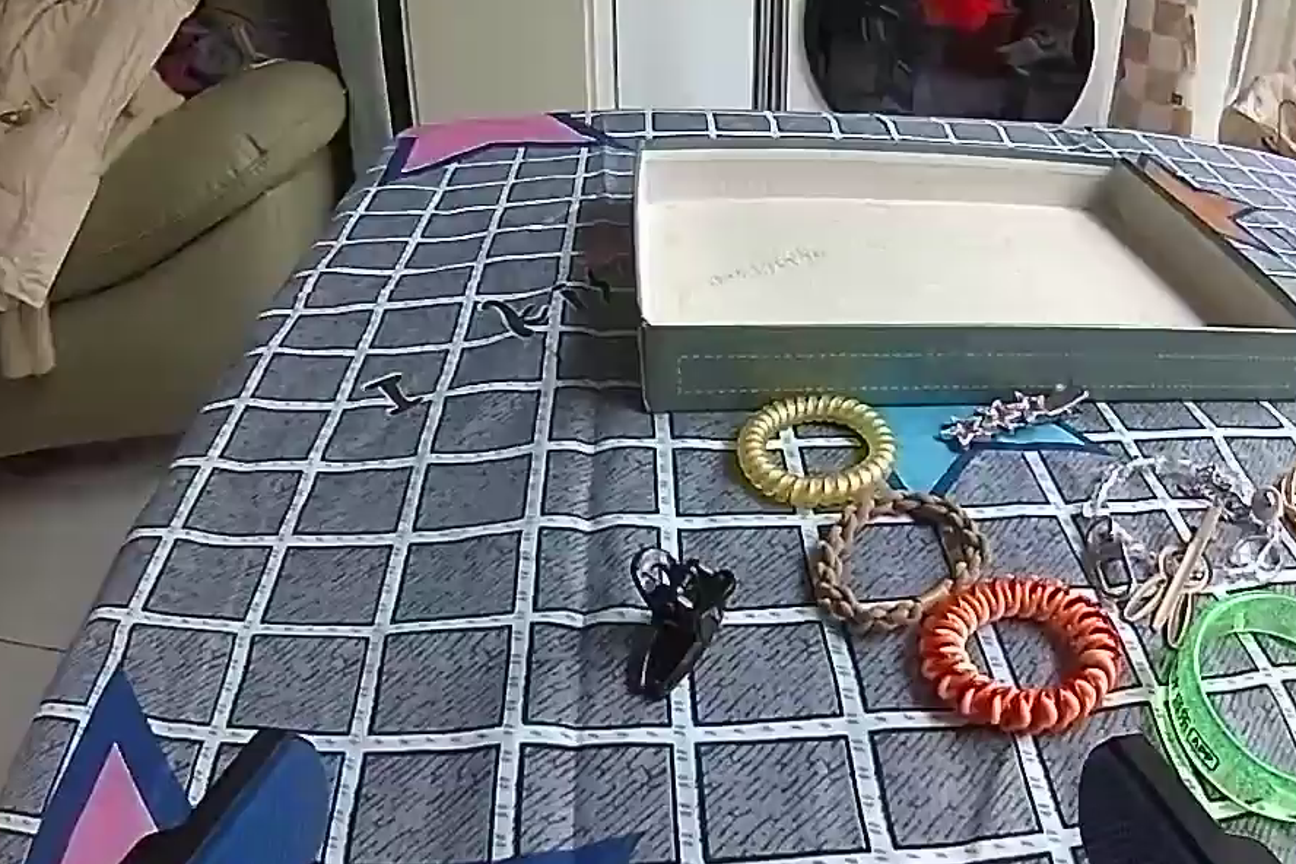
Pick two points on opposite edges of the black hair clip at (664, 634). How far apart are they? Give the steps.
Physical size ≈ 3.7 cm
Endpoints: (645, 696), (688, 559)
Size in the image = sqrt((688 - 645)^2 + (696 - 559)^2) = 144 px
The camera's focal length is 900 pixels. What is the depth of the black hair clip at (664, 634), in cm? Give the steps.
Depth = focal length * physical size / size in the image = 900 * 3.7 / 144 = 23.1 cm
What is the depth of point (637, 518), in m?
0.277
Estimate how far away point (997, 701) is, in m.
0.209
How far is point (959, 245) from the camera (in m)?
0.435
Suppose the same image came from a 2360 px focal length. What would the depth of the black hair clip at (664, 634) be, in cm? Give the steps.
Depth = focal length * physical size / size in the image = 2360 * 3.7 / 144 = 60.6 cm
